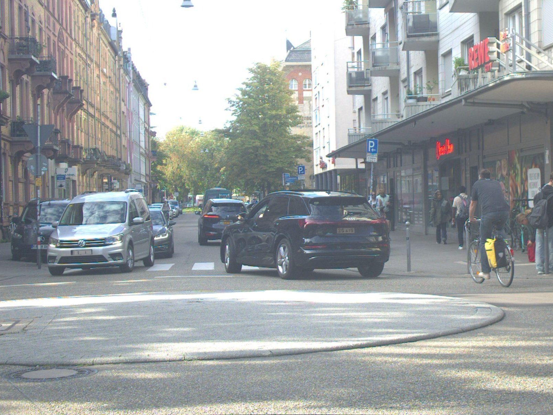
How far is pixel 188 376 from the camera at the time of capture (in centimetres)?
964

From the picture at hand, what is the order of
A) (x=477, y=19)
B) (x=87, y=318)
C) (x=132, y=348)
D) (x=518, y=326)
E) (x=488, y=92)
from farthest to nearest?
(x=477, y=19) → (x=488, y=92) → (x=87, y=318) → (x=518, y=326) → (x=132, y=348)

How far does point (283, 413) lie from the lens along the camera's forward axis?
804 centimetres

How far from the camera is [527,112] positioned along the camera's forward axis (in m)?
29.7

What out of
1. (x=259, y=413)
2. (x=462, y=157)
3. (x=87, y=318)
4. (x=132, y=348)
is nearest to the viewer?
(x=259, y=413)

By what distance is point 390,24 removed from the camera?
50361mm

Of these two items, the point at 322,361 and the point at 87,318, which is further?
the point at 87,318

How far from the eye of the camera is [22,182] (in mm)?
51380

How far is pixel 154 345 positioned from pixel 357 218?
400 inches

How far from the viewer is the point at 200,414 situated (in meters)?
7.98

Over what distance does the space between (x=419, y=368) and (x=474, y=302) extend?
540cm

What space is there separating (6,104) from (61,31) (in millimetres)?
23530

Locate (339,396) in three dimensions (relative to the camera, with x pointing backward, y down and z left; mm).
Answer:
(-8525, 1352, -456)

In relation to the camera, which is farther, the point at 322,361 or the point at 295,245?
the point at 295,245

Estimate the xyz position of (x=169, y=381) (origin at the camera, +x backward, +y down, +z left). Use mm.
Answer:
(-9272, 1348, 835)

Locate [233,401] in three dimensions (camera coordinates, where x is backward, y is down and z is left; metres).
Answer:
(-8.41, 1.37, 0.31)

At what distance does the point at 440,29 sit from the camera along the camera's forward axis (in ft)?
124

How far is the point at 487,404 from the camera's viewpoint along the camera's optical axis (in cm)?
810

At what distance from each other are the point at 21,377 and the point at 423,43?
30020 millimetres

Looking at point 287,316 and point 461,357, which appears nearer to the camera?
point 461,357

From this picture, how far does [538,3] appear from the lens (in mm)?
26679

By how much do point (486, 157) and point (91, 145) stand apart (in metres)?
41.7

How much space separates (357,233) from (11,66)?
33475 millimetres
